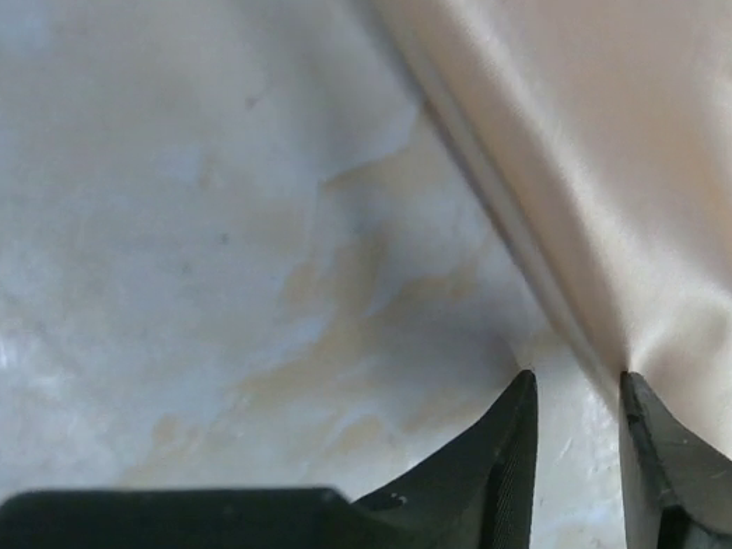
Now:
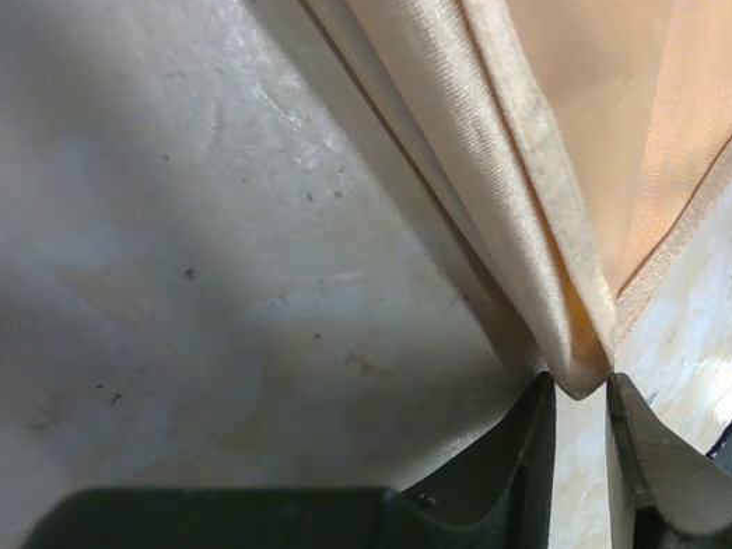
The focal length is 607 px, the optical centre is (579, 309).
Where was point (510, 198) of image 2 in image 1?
hidden
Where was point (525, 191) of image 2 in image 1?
hidden
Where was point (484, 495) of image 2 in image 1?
on the gripper
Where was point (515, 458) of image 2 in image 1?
on the gripper
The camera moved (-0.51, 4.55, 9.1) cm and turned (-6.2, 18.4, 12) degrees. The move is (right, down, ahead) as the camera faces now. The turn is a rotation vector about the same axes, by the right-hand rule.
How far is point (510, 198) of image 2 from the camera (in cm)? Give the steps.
Same point in image 1: hidden, so can't triangulate
Estimated depth ≈ 10.6 cm
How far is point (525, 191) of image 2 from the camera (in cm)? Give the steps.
Same point in image 1: hidden, so can't triangulate
Estimated depth ≈ 10.9 cm
